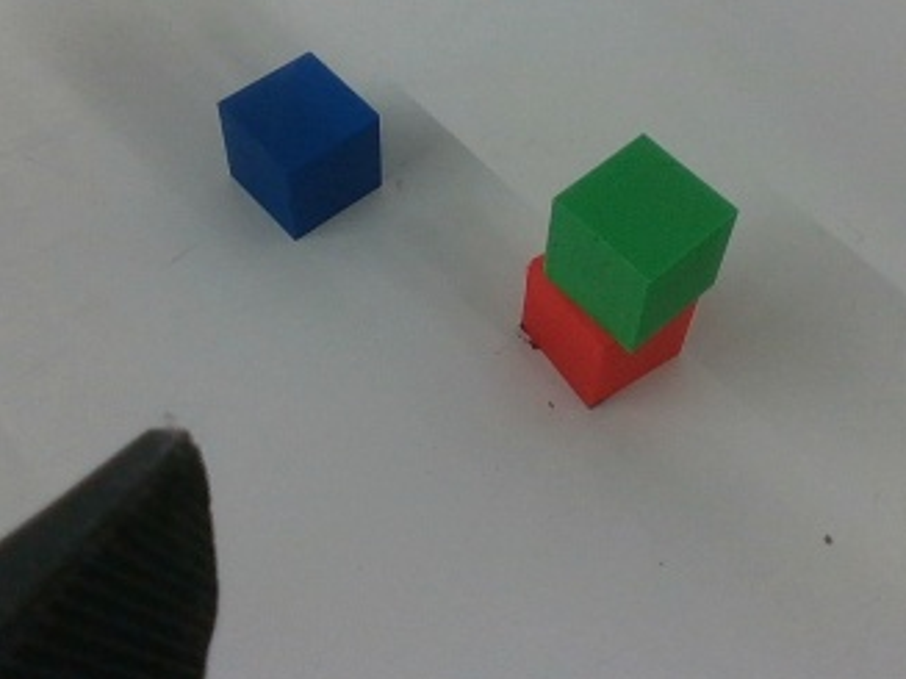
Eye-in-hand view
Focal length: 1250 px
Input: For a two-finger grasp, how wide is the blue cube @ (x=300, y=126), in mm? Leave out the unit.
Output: 68
